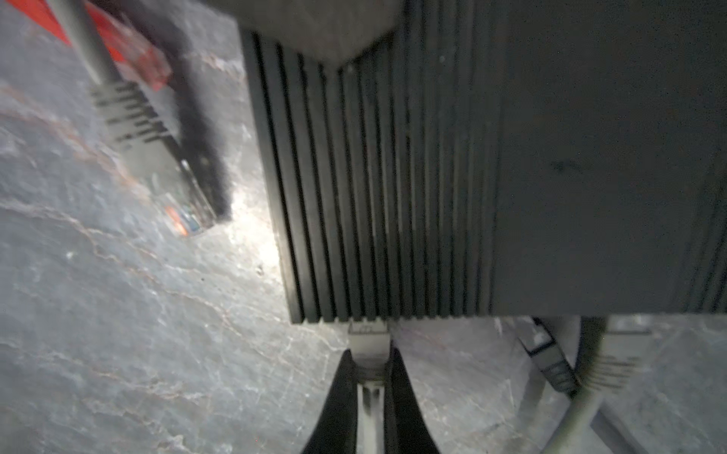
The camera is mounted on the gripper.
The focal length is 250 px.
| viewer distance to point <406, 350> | 10.0 cm. |
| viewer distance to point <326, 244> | 6.1 cm. |
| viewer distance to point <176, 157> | 7.7 cm. |
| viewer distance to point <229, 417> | 12.0 cm. |
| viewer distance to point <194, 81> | 7.9 cm. |
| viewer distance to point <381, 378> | 8.7 cm. |
